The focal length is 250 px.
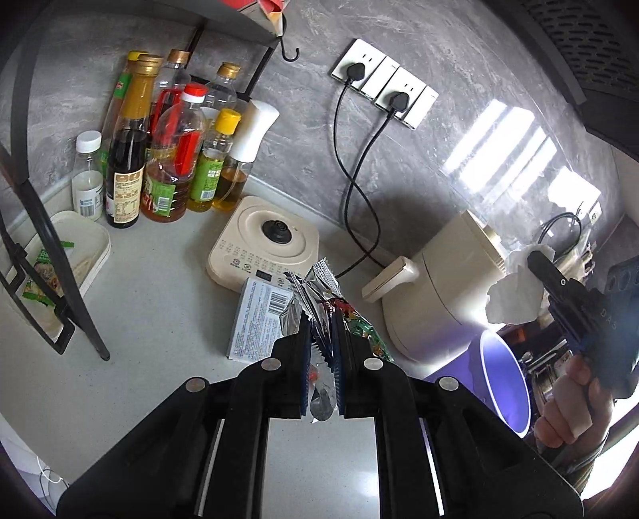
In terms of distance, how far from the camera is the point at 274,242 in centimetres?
41.5

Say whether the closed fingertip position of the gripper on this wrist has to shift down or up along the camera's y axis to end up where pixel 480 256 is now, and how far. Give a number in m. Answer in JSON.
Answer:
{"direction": "up", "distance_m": 0.034}

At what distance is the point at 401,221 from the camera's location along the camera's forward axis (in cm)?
51.2

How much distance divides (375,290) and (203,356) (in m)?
0.30

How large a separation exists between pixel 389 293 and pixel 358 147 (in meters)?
0.29

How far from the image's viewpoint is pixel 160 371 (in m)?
0.21

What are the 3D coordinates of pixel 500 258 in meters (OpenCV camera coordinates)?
(0.266, 0.004, 0.289)

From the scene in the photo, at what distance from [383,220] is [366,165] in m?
0.13

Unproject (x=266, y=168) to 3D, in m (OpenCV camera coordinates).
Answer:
(-0.105, -0.176, 0.466)

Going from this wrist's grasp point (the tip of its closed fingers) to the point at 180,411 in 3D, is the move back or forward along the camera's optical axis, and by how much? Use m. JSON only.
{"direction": "back", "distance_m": 0.079}

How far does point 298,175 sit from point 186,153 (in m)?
0.24

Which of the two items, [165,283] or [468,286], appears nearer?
[165,283]

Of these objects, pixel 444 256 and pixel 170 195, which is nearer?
pixel 170 195

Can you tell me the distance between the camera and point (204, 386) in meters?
0.06

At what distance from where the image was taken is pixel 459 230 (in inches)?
14.52

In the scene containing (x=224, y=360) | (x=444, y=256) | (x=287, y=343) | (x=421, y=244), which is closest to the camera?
(x=287, y=343)

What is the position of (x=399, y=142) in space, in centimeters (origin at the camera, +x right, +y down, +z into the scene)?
(15.1, -21.1, 40.6)

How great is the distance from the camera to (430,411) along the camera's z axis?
6.2 cm

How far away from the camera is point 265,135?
0.42m

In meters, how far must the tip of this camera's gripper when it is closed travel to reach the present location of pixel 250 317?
0.18

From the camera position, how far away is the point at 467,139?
0.38 meters

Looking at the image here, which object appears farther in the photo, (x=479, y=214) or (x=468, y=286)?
(x=479, y=214)

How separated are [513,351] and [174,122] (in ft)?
3.52

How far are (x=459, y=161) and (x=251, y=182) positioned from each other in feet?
1.40

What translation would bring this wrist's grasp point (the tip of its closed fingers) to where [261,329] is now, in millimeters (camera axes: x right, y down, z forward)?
(-69, 54, 153)

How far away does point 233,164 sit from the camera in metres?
0.38

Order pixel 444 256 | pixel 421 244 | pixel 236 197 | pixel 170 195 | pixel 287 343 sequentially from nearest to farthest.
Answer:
1. pixel 287 343
2. pixel 170 195
3. pixel 444 256
4. pixel 236 197
5. pixel 421 244
